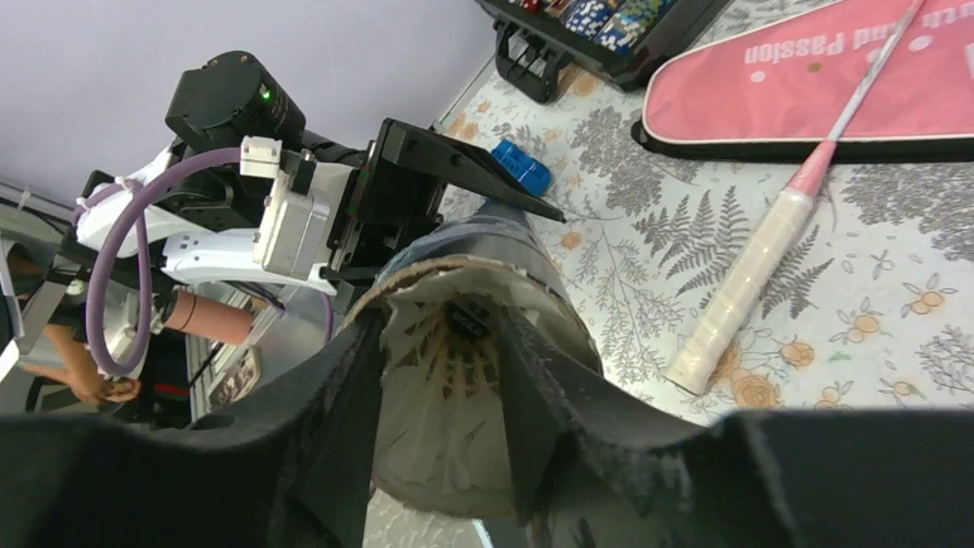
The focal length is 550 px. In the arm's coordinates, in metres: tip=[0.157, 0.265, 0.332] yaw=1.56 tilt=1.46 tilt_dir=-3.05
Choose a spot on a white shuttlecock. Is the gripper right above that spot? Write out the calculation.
White shuttlecock: pixel (433, 416)
Where the gripper would land: (440, 318)
Gap right in the image ≈ -0.011 m
Gap up in the image ≈ -0.023 m
Image right, in the arm's axes = (cos(yaw), sin(yaw)) = (cos(1.56), sin(1.56)) = (0.011, 1.000)
Image up, in the arm's axes = (-sin(yaw), cos(yaw)) = (-1.000, 0.011)
Move = gap right × image right + gap up × image up = -0.011 × (0.011, 1.000) + (-0.023) × (-1.000, 0.011) = (0.023, -0.011) m
Target = tip + move = (0.157, 0.265) + (0.023, -0.011) = (0.180, 0.254) m
Length of the move = √(0.023² + (-0.011)²) = 0.025 m
Lined up (within 0.02 m)? 0.025 ≥ 0.02, so no
